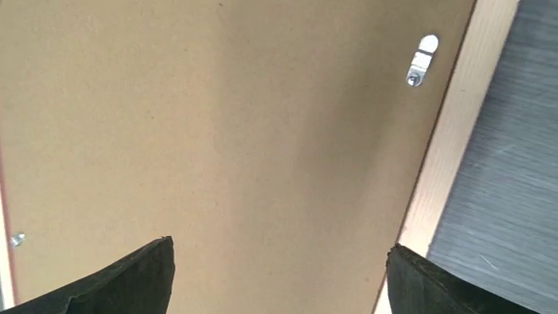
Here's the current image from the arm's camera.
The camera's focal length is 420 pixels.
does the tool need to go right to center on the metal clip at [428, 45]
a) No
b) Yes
b) Yes
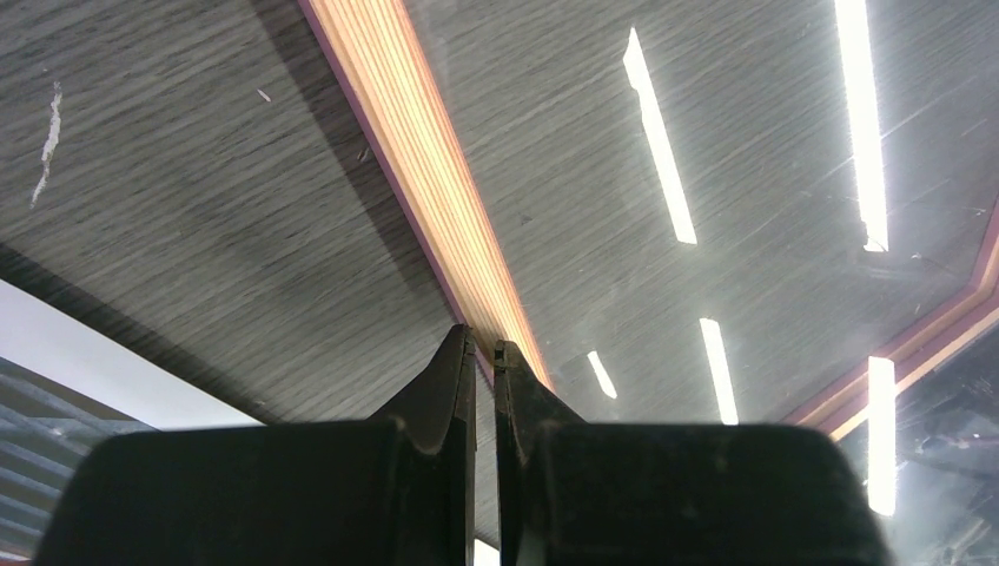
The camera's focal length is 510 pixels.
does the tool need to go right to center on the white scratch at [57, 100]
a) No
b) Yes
a) No
